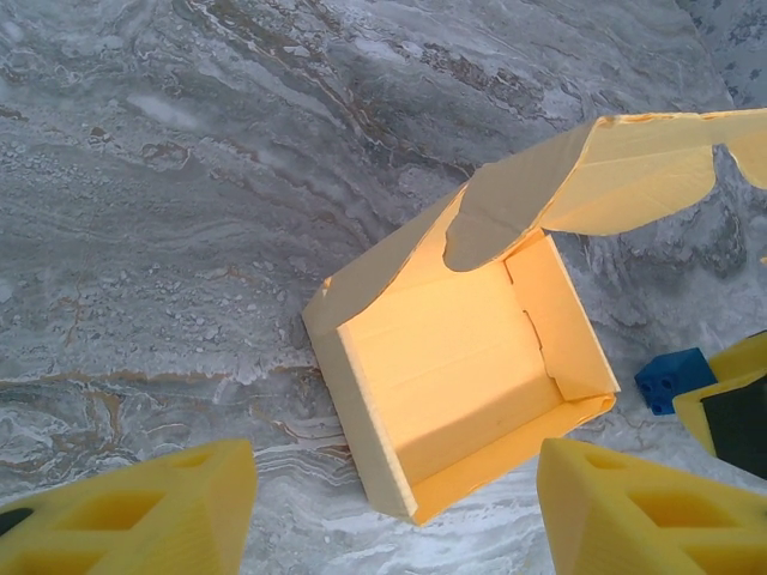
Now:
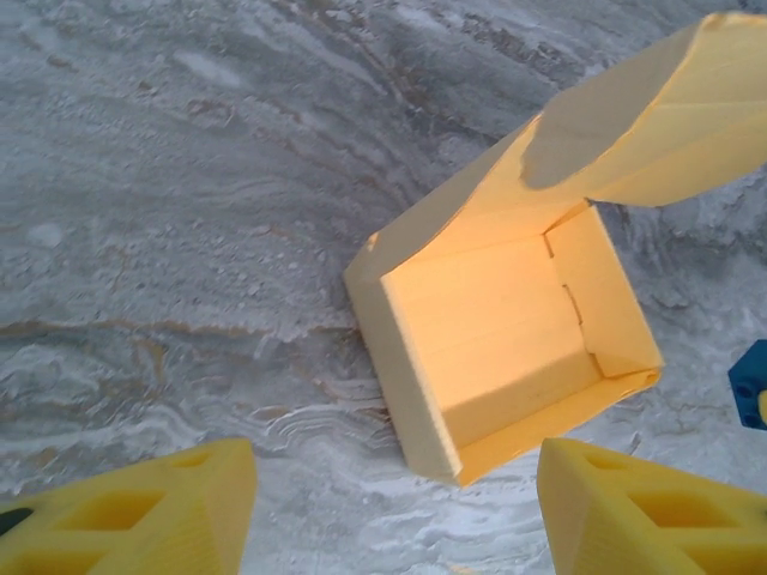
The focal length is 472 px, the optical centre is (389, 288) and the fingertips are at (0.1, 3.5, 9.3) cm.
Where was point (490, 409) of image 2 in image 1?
[451, 439]
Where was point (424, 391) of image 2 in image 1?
[379, 432]
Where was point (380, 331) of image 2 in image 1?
[337, 372]
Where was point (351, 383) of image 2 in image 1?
[312, 422]
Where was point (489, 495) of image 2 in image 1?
[452, 525]
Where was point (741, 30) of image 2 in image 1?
[634, 125]
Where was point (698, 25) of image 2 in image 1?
[592, 125]
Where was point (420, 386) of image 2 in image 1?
[374, 427]
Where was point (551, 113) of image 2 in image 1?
[474, 189]
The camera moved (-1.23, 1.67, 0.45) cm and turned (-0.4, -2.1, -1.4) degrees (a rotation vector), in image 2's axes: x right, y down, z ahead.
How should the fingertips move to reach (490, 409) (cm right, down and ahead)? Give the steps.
Match in image 1: (451, 439)
Lens distortion: small
Corrected for the turn = (451, 439) rotated by (0.4, 2.1, 1.4) degrees = (465, 438)
Shift in y = 438 - 409 = 29 px
Pixels from centre = 438 - 288 = 150 px
Depth = (focal length * move down - pixels from centre * move ahead) / shift = (472 * 1.67 - 150 * 0.45) / 29 = (788.24 - 67.5) / 29 = 720.74 / 29 = 24.9 cm
Right of the camera = (x - centre x) * depth / focal length = (490 - 389) * 24.9 / 472 = 5.3 cm
Down from the camera = (y - centre y) * depth / focal length = (409 - 288) * 24.9 / 472 = 6.4 cm
From the fingertips = (right, down, depth) - fingertips = (5.3, 6.4, 24.9) - (0.1, 3.5, 9.3) = (5.2, 2.9, 15.6) cm
Between the fingers? no
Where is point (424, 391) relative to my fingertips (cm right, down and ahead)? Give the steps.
Match in image 1: (379, 432)
Lens distortion: small
Corrected for the turn = (379, 432) rotated by (0.4, 2.1, 1.4) degrees = (393, 428)
Shift in y = 428 - 391 = 37 px
Pixels from centre = 428 - 288 = 140 px
Depth = (focal length * move down - pixels from centre * move ahead) / shift = (472 * 1.67 - 140 * 0.45) / 37 = (788.24 - 63) / 37 = 725.24 / 37 = 19.6 cm
Right of the camera = (x - centre x) * depth / focal length = (424 - 389) * 19.6 / 472 = 1.5 cm
Down from the camera = (y - centre y) * depth / focal length = (391 - 288) * 19.6 / 472 = 4.3 cm
From the fingertips = (right, down, depth) - fingertips = (1.5, 4.3, 19.6) - (0.1, 3.5, 9.3) = (1.4, 0.8, 10.3) cm
Between the fingers? no
